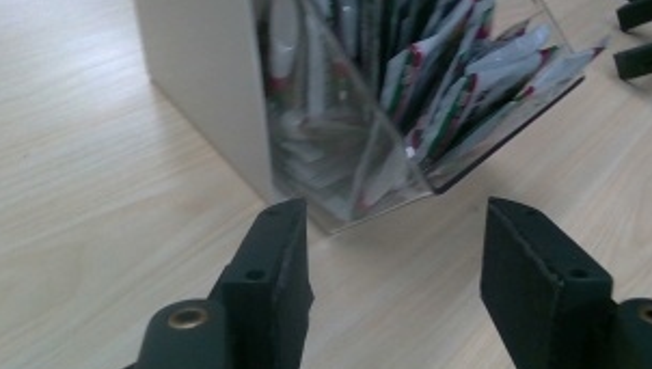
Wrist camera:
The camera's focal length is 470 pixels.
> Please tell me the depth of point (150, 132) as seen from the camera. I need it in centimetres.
26.4 cm
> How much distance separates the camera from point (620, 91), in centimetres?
36.9 cm
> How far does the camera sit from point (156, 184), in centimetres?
24.2 cm
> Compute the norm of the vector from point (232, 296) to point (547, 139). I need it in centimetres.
29.6 cm
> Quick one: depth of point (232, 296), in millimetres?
74 mm
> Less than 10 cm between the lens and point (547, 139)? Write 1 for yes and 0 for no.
0
